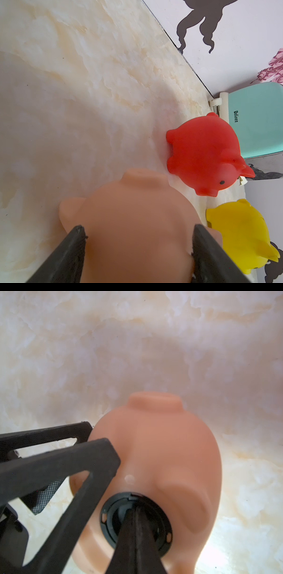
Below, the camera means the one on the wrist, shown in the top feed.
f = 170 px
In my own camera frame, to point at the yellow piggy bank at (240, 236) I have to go down.
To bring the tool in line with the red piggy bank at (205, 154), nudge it right.
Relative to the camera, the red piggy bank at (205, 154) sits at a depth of 0.241 m.
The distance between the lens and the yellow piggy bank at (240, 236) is 0.315 m.
